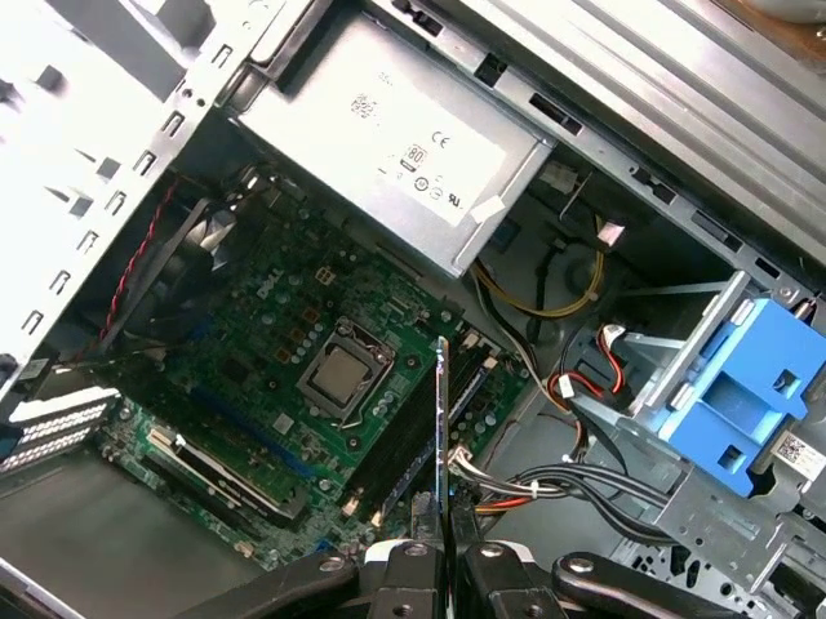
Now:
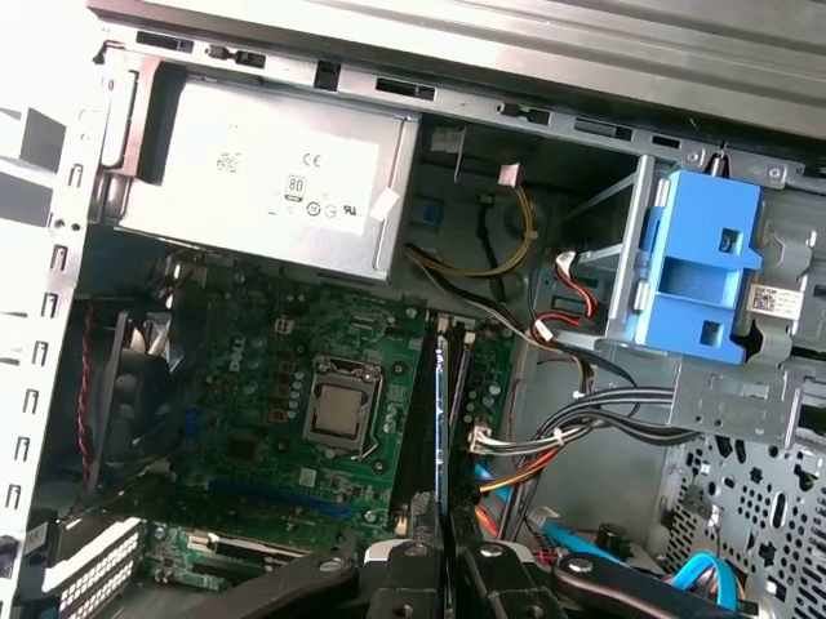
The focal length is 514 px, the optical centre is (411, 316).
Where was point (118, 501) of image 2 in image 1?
[106, 367]
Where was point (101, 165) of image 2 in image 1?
[248, 57]
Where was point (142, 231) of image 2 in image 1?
[253, 132]
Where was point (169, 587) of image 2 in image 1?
[111, 467]
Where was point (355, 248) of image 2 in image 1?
[443, 236]
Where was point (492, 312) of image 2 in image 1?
[519, 349]
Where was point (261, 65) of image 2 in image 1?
[435, 33]
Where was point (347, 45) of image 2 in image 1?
[524, 52]
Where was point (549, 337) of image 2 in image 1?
[568, 395]
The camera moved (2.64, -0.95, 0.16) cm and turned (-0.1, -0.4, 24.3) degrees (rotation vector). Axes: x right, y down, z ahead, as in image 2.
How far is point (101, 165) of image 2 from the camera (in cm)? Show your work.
In image 1: (248, 57)
Lens distortion: small
Corrected for the turn = (248, 57) rotated by (0.1, 0.4, -24.3) degrees = (160, 146)
Shift in x = 160 - 101 = 59 px
Pixels from centre = 160 - 411 = -251 px
Depth = (focal length * move right - pixels from centre * move ahead) / shift = (514 * 2.64 - (-251) * 0.16) / 59 = (1356.96 - (-40.16)) / 59 = 1397.12 / 59 = 23.7 cm
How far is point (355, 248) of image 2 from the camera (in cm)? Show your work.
In image 1: (443, 236)
Lens distortion: small
Corrected for the turn = (443, 236) rotated by (0.1, 0.4, -24.3) degrees = (411, 228)
Shift in x = 411 - 355 = 56 px
Pixels from centre = 411 - 411 = 0 px
Depth = (focal length * move right - pixels from centre * move ahead) / shift = (514 * 2.64 - 0 * 0.16) / 56 = (1356.96 - 0) / 56 = 1356.96 / 56 = 24.2 cm
